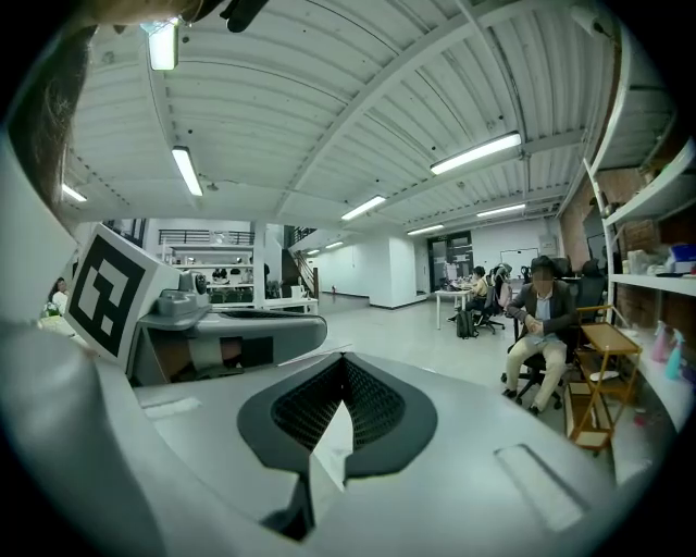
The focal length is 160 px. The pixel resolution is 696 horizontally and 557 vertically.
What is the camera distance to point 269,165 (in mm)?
2210

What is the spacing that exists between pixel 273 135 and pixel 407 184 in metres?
2.500

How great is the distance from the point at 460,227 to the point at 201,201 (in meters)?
7.311

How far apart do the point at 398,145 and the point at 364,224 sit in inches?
137.41

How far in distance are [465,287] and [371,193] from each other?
106.08 inches

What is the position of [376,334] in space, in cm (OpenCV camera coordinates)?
(61.1, 116.9, 303.9)

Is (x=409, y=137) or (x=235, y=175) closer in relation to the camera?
(x=409, y=137)

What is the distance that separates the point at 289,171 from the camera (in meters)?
2.428

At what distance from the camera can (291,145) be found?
183.6cm

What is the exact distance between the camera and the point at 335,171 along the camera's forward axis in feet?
8.296

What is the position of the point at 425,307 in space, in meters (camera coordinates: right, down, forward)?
(2.650, 1.099, 5.045)

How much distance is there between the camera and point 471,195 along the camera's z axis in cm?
307.6

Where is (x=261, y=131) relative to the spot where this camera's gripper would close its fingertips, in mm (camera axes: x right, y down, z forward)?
(-1005, -1787, 1390)

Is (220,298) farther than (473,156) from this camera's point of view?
Yes

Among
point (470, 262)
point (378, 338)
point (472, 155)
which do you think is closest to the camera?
point (472, 155)

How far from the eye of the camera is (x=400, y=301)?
17.668ft

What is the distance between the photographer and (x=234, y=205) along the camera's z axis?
11.027 feet

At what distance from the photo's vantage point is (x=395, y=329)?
129.73 inches

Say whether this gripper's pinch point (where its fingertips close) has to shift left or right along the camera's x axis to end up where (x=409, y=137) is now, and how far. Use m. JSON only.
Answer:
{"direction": "right", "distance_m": 0.855}

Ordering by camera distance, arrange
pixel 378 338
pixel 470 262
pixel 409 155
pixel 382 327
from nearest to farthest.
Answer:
pixel 409 155, pixel 378 338, pixel 382 327, pixel 470 262

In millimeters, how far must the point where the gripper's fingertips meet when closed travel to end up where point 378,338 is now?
2993

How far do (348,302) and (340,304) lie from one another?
0.307 metres

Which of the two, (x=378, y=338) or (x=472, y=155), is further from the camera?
(x=378, y=338)

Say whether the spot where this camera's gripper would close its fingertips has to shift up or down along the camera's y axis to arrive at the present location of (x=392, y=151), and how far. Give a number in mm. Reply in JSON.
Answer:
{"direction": "up", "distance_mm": 1834}

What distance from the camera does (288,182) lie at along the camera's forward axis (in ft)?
9.058

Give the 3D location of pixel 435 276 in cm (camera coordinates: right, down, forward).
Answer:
(328.9, 10.8, 555.7)

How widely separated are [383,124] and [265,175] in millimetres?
2042
